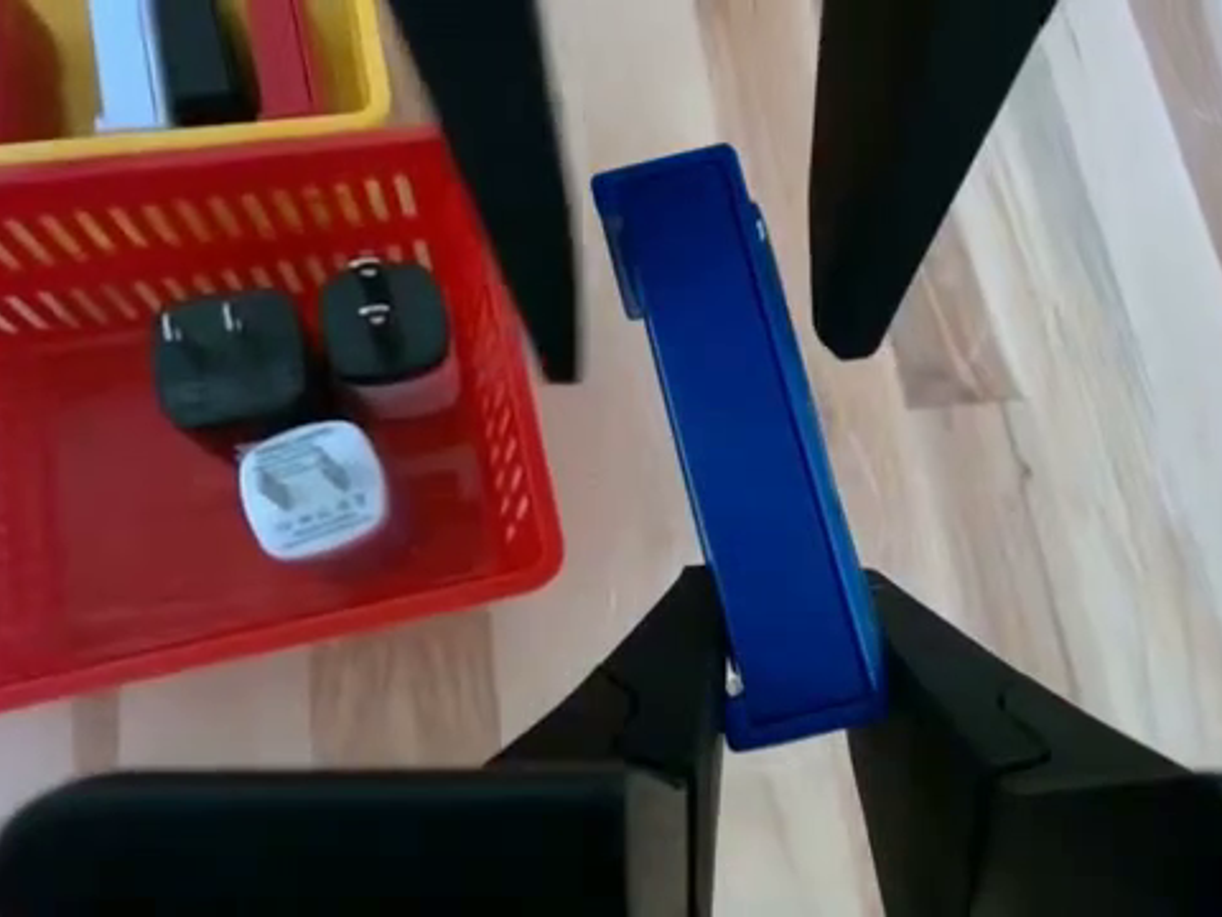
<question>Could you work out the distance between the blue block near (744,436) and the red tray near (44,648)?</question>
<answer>209 mm</answer>
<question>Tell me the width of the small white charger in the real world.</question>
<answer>31 mm</answer>
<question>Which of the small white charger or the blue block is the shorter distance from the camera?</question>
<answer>The blue block</answer>
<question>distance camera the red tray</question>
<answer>201 mm</answer>
